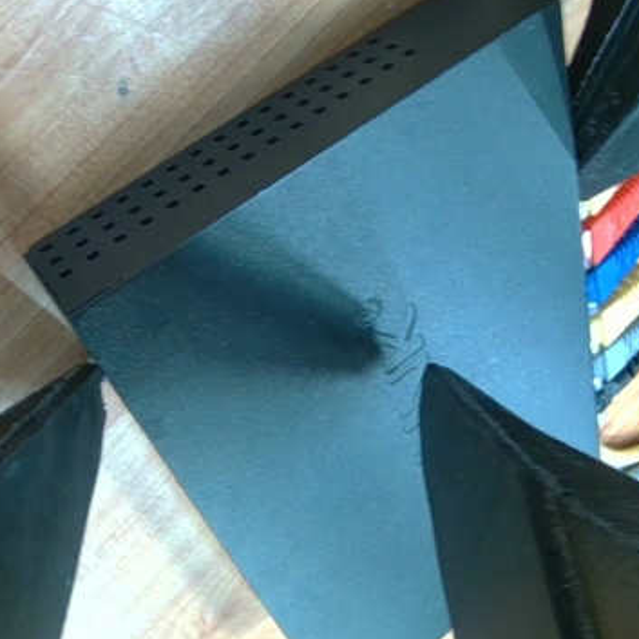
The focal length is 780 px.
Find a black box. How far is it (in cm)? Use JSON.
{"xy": [343, 248], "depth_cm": 13.8}
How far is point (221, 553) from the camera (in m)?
0.205
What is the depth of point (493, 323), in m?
0.163
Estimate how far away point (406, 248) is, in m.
0.144
